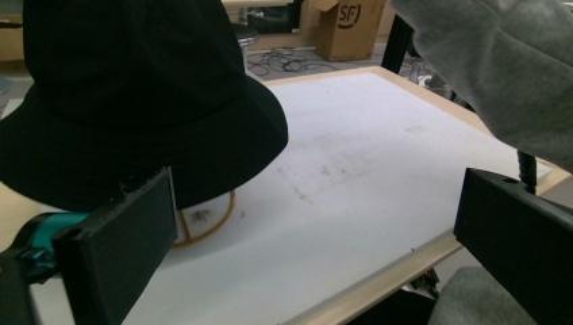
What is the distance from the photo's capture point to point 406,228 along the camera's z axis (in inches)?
15.96

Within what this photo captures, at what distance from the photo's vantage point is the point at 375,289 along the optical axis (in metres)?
0.333

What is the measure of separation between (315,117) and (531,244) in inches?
22.54

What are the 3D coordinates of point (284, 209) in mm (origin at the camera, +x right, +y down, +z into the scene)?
(-3, 65, 412)

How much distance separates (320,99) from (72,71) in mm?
546

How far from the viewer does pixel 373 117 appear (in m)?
0.654

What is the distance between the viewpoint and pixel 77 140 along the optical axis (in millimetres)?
225

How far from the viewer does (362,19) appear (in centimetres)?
269.2

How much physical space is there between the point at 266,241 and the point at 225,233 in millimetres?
54

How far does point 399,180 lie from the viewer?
485 millimetres

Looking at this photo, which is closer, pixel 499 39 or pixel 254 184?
pixel 499 39

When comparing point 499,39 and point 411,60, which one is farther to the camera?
point 411,60

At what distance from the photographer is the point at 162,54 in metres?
0.224

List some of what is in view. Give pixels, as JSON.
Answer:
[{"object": "thin wooden ring", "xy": [216, 220]}]

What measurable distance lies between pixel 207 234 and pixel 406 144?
1.355ft

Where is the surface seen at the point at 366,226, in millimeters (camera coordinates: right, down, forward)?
(109, 88, 400)

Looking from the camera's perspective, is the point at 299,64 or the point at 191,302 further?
the point at 299,64

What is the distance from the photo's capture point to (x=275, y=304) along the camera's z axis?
1.008 ft
